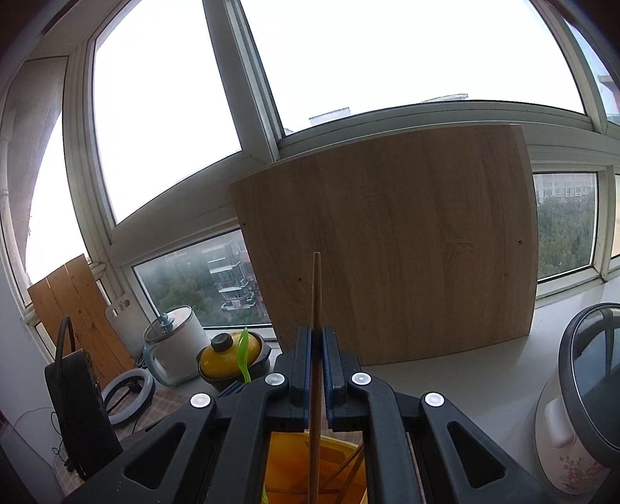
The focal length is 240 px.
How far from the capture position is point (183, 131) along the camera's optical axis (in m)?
0.448

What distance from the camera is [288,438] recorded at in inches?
9.00

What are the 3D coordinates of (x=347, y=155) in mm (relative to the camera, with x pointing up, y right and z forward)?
(181, 55, 343)

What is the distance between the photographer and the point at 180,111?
427 millimetres

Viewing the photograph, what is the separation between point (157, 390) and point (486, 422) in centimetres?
77.5

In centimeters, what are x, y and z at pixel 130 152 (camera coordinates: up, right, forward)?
(35.7, -55.4, 49.9)

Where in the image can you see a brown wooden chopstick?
(316,287)

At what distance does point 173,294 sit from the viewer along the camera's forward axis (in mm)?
719

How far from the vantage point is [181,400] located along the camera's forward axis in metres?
0.468

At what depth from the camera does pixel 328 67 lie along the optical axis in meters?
0.359

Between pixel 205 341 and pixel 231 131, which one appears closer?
pixel 231 131

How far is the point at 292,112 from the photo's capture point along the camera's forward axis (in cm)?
41.7

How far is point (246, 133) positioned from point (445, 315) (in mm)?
505

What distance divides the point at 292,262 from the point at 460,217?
302 mm

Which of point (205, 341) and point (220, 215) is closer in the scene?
point (220, 215)

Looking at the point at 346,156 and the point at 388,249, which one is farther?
the point at 388,249

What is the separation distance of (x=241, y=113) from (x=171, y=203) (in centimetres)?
27.6

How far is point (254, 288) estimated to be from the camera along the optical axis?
0.630m
